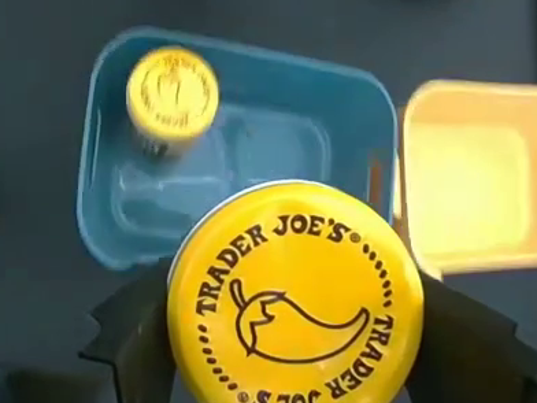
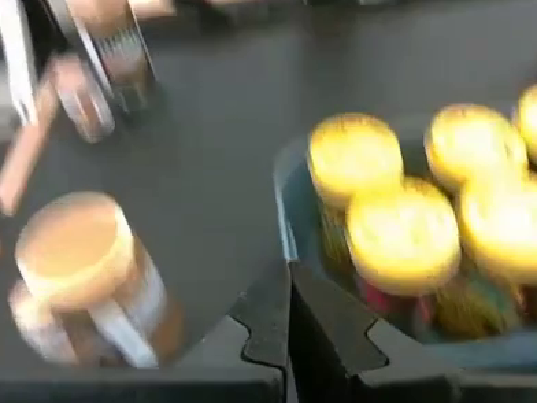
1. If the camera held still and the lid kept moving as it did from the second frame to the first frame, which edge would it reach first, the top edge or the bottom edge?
the top edge
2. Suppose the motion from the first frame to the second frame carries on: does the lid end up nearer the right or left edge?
right
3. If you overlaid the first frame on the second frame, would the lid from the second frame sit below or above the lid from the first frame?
below
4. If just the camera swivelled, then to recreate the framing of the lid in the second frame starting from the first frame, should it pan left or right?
left
